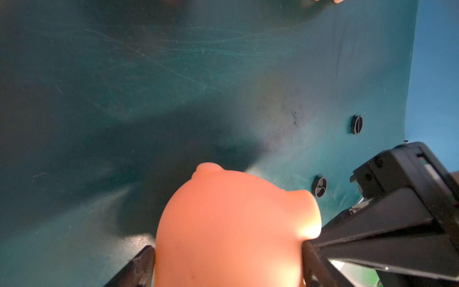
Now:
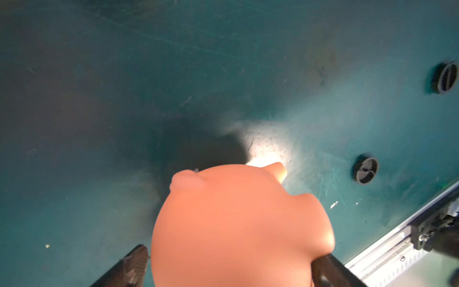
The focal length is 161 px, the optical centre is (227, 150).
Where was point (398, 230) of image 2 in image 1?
hidden
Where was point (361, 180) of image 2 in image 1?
[317, 194]
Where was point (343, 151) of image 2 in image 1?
[306, 173]
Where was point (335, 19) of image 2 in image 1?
[301, 80]
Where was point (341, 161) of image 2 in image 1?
[305, 180]
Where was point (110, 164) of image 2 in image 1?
[123, 190]
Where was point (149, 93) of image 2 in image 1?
[172, 122]
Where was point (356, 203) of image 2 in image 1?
hidden
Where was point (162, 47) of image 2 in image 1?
[188, 85]
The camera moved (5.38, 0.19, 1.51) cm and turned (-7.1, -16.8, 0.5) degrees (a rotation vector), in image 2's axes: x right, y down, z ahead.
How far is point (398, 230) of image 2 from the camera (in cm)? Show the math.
Match in image 1: hidden, so can't triangulate
Depth by eye ≈ 28.4 cm
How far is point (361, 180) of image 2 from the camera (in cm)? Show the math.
Match in image 1: (317, 194)
Lens distortion: small
Corrected for the turn = (317, 194) rotated by (7.1, 16.8, -0.5) degrees = (390, 180)
Disparity in x = 390 − 361 = 29 px
Pixels from centre = 390 − 227 = 163 px
Depth = (focal length × move right − pixels from centre × move ahead) ÷ disparity = (161 × 5.38 − 163 × 1.51) ÷ 29 = (866.18 − 246.13) ÷ 29 = 620.05 ÷ 29 = 21.4 cm
